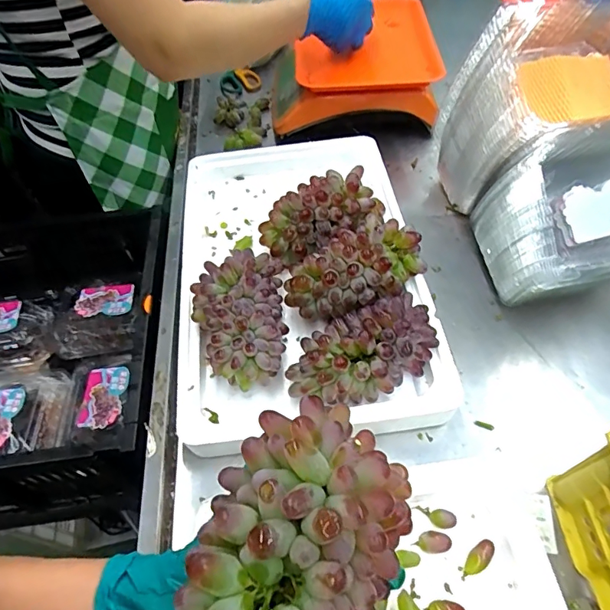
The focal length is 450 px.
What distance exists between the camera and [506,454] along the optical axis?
491mm

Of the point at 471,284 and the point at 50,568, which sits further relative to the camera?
the point at 471,284

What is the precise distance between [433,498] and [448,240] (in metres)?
0.372

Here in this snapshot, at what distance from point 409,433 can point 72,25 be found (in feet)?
2.245

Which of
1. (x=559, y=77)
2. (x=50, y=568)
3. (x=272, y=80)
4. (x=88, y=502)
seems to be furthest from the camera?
(x=272, y=80)

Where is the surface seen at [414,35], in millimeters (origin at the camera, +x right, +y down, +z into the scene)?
(217, -534, 893)

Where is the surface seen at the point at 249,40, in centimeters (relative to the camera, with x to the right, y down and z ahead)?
(-8.0, -38.0, 64.6)

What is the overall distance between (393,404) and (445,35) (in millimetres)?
1357

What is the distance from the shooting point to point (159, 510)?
1.496ft

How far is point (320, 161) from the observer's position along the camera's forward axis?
747 mm

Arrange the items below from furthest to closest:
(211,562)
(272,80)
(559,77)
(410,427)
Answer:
(272,80) > (559,77) > (410,427) > (211,562)

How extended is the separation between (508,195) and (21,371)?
0.793 m

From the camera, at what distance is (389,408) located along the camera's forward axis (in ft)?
1.568

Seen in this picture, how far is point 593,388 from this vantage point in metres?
0.537

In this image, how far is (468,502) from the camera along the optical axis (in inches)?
17.36

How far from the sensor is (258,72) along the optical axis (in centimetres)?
98.8

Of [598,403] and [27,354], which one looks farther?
[27,354]

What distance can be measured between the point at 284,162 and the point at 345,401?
1.448 feet

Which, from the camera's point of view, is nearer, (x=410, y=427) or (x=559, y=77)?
(x=410, y=427)

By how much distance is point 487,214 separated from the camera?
590mm

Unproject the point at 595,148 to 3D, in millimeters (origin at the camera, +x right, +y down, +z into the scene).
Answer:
(320, -173, 498)

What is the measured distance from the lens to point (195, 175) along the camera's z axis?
72.9 cm

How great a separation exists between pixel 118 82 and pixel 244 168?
0.219 m
